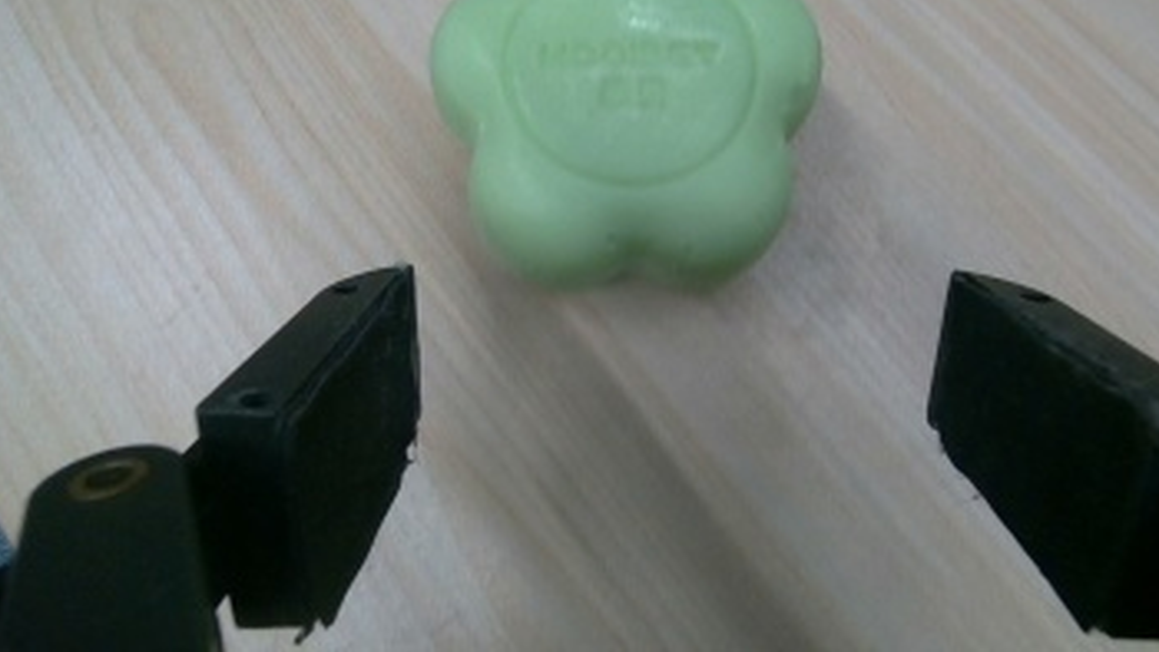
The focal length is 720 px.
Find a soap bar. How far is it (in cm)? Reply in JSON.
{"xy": [627, 57], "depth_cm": 11.0}
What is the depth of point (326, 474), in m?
0.070
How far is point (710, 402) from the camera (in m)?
0.136
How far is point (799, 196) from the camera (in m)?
0.145
